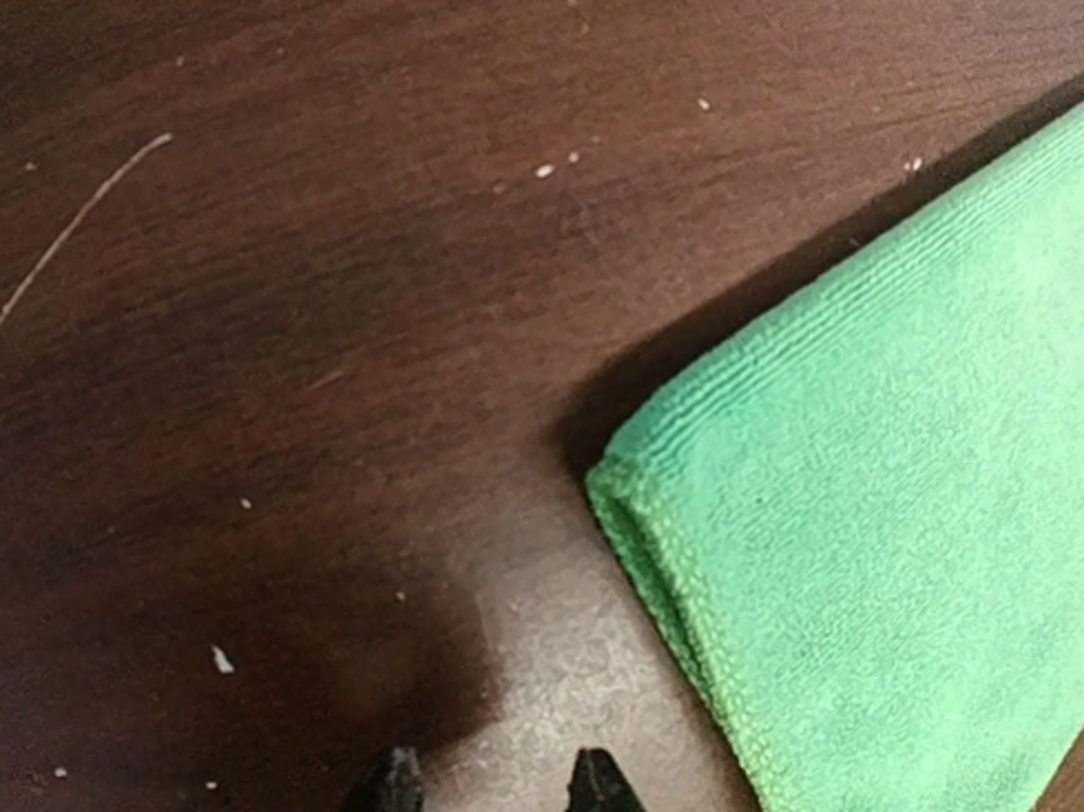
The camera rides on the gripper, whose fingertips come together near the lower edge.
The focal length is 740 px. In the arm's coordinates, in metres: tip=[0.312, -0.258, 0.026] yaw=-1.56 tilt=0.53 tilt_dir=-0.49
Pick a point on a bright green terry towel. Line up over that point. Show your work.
Bright green terry towel: pixel (886, 518)
Spot straight below the gripper: (462, 737)
Offset right in the image ≈ 0.080 m
Offset up in the image ≈ 0.031 m
Image right, in the arm's axes = (cos(yaw), sin(yaw)) = (cos(-1.56), sin(-1.56)) = (0.011, -1.000)
Image up, in the arm's axes = (-sin(yaw), cos(yaw)) = (1.000, 0.011)
Move = offset right * image right + offset up * image up = 0.080 * (0.011, -1.000) + 0.031 * (1.000, 0.011) = (0.032, -0.080) m
Goal = tip + move = (0.312, -0.258) + (0.032, -0.080) = (0.344, -0.338) m
Distance to move = sqrt(0.032^2 + (-0.080)^2) = 0.086 m
Lined up before the move (within 0.02 m)? 0.086 >= 0.02, so no
